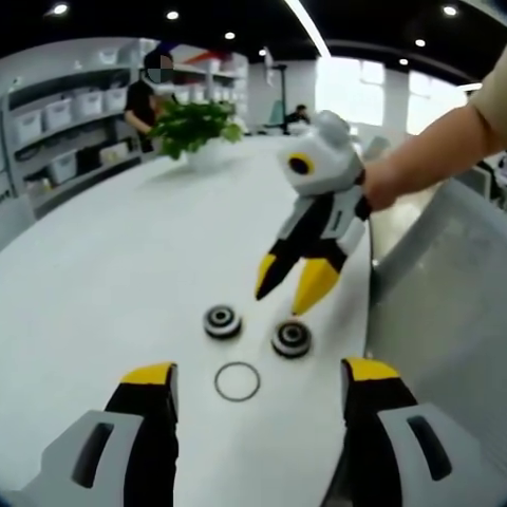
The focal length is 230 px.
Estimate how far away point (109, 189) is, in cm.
77.7
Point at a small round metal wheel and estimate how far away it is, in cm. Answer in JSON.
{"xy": [222, 324], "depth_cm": 23.2}
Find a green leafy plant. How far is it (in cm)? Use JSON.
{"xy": [185, 126], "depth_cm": 65.4}
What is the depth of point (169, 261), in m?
0.357
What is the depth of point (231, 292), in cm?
29.6
